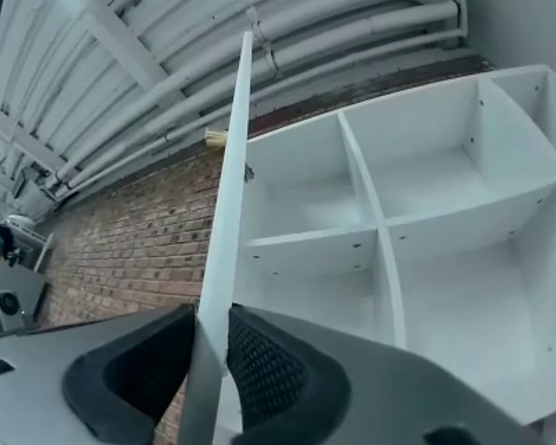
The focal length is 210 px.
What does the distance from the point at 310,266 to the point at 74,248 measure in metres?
1.987

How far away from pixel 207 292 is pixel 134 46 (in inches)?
62.48

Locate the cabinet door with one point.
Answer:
[234,185]

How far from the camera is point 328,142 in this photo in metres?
0.582

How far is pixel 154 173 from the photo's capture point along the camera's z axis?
1.322m

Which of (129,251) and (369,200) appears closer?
(369,200)

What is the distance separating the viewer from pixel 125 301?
833mm

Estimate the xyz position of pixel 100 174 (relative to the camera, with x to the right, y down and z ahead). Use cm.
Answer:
(-153.6, -40.9, 137.5)

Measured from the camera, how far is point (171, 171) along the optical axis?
4.053 ft

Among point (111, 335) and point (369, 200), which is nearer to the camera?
point (111, 335)

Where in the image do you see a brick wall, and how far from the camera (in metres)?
[129,244], 1.027 metres

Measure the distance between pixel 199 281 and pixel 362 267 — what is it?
577mm

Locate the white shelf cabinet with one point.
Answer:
(435,244)

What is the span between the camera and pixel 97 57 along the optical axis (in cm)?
87.3

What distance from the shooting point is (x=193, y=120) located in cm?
120.1

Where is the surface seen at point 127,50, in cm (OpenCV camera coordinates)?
(-83.7, -104.8, 79.1)

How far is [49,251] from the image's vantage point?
4.887 ft

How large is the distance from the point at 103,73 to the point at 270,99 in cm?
132.7

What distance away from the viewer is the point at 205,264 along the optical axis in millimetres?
805

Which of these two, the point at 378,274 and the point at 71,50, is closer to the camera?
the point at 378,274
